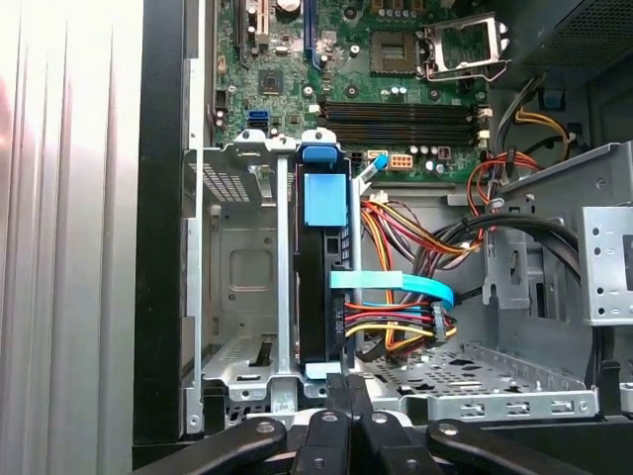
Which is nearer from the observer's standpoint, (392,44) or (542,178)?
(542,178)

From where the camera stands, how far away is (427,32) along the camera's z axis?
0.355m

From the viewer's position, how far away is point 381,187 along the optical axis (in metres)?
0.353

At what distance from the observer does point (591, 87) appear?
36.9cm

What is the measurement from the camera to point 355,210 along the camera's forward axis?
8.09 inches

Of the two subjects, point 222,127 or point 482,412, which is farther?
point 222,127

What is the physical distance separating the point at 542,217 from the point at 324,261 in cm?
18.5

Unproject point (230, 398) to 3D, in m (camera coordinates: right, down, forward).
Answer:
(-0.040, 0.073, 0.182)

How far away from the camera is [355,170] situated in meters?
0.345

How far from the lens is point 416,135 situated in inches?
13.61

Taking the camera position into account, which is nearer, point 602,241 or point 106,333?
point 602,241

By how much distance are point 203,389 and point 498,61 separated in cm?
34.5

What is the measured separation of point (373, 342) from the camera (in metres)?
0.272

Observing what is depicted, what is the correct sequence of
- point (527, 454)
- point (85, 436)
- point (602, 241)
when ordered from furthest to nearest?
point (85, 436)
point (602, 241)
point (527, 454)

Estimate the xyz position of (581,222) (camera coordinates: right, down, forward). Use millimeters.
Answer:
(137, -11, 201)

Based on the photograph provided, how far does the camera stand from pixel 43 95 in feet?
1.130

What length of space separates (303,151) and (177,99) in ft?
0.205

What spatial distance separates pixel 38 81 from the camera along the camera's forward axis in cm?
34.5

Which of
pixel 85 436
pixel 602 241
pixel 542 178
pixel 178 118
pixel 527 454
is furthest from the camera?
pixel 85 436

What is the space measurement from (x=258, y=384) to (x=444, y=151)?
259 millimetres

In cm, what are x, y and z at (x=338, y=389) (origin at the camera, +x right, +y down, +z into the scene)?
(0.8, 5.4, 14.3)

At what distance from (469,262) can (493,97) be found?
0.160 meters

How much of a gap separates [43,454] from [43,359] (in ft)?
0.253
